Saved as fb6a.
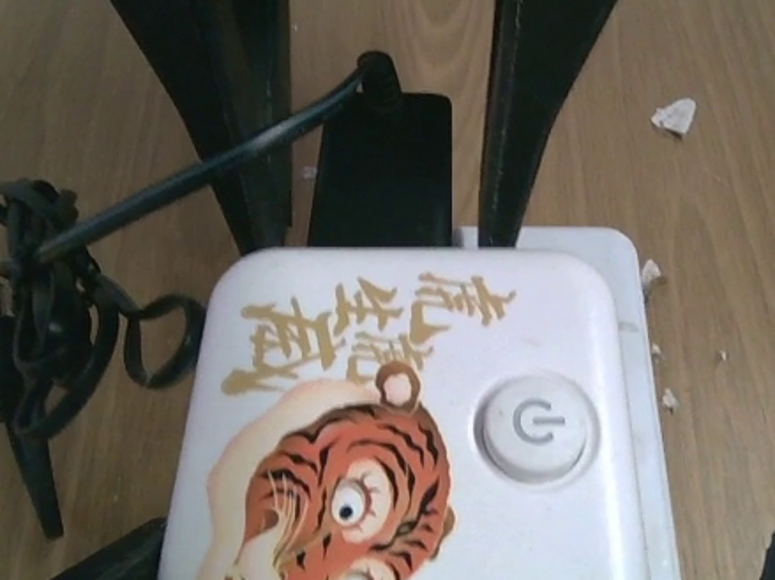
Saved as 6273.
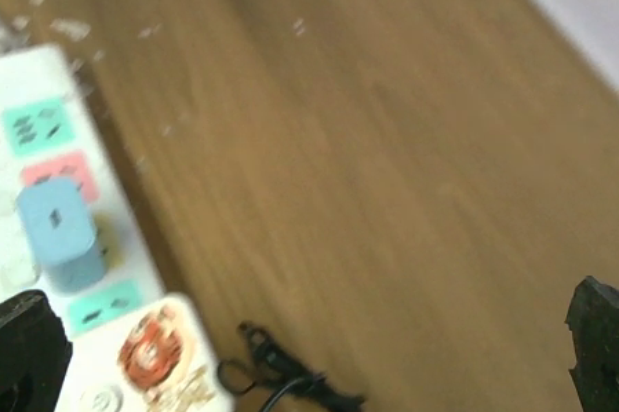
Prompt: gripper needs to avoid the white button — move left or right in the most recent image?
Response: right

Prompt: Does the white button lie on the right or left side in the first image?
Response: right

